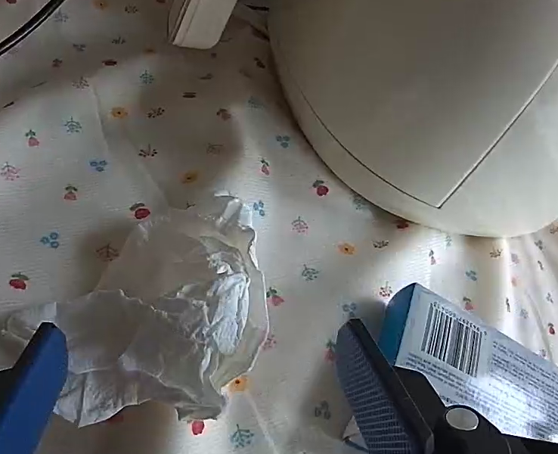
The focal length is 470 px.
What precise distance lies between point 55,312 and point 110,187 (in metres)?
0.06

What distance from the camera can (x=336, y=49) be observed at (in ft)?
0.64

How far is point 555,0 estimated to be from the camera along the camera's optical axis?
12.6 cm

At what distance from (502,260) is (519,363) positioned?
78mm

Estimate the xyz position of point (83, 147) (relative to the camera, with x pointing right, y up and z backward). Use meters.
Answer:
(-0.081, 0.034, -0.181)

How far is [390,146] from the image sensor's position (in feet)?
0.63

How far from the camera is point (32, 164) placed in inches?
6.48

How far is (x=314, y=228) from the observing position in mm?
205

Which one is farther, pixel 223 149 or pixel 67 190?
pixel 223 149

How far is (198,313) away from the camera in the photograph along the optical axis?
118 millimetres

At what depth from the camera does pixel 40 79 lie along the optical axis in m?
0.19

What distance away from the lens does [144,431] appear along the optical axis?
0.405 feet

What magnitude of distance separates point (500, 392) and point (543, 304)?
10.7cm

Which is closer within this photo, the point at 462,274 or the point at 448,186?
the point at 448,186

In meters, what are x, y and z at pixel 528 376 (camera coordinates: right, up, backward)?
(0.110, -0.063, -0.172)

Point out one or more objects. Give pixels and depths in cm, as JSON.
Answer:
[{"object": "blue box", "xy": [479, 368], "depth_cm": 16.6}, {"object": "crumpled tissue", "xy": [177, 322], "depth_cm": 11.8}, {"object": "air fryer", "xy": [464, 12], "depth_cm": 14.4}]

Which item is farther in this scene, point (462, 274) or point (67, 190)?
point (462, 274)

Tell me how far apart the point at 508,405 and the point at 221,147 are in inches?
6.42
